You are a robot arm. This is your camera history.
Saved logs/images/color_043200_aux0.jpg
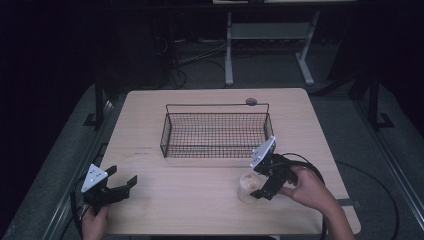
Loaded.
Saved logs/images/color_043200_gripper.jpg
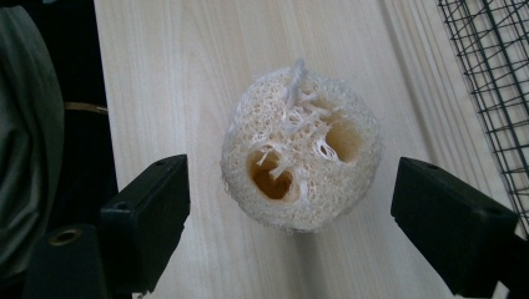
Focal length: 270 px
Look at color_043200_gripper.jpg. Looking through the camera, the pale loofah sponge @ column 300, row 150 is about 100mm away.
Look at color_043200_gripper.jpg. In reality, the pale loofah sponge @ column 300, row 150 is 57mm wide.
